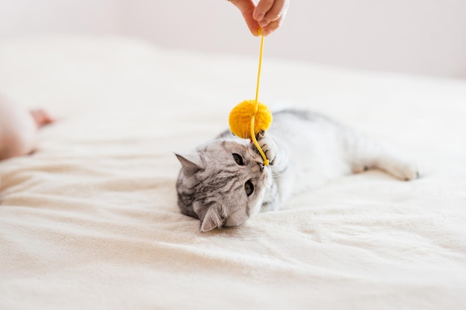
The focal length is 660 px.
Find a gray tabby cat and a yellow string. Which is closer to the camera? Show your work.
Gray tabby cat: pixel (288, 172), depth: about 93.1 cm
Yellow string: pixel (257, 104), depth: about 83.2 cm
Compare the depths: 83.2 < 93.1
Closer: yellow string
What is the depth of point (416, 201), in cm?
86.5
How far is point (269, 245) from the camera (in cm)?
77.9
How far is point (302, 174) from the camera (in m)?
0.979
